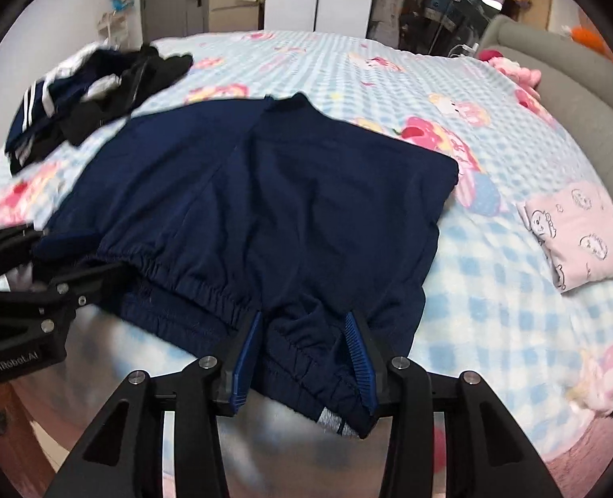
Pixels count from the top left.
Input: How far off is the point at (365,304) from whoever took this picture? Use cm.
Output: 11.6 centimetres
Input: Who's farther from the camera here, the point at (494,372) or the point at (349,142)?
Output: the point at (349,142)
Input: Is the camera closer to the point at (164,133) than to the point at (404,113)?
Output: yes
Input: Camera distance of the point at (444,350)? Use cm.
Output: 10.5 centimetres
Input: the camera and the point at (165,292) more than 8 centimetres apart?
Output: yes
Input: In three-dimensional space, how far apart are the point at (494,372) and the point at (165,292)? Use cm.
Output: 19.2 centimetres
Input: how far away is the point at (365,304) from the point at (164,133)
Use cm.
Output: 24.9 centimetres
